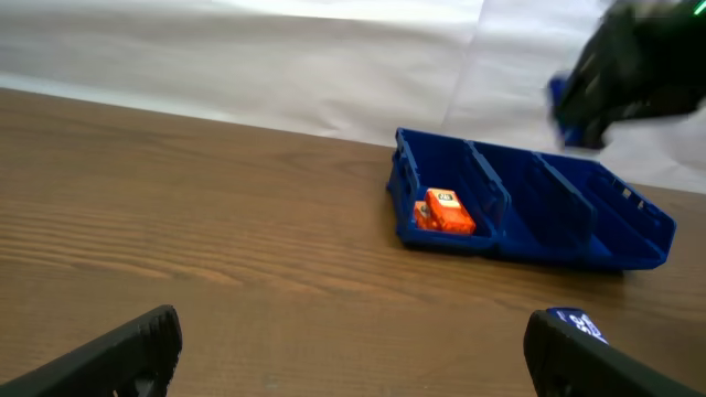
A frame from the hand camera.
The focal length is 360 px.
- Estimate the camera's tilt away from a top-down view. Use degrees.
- 58°
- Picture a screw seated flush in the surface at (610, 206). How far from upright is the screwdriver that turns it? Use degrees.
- 90°
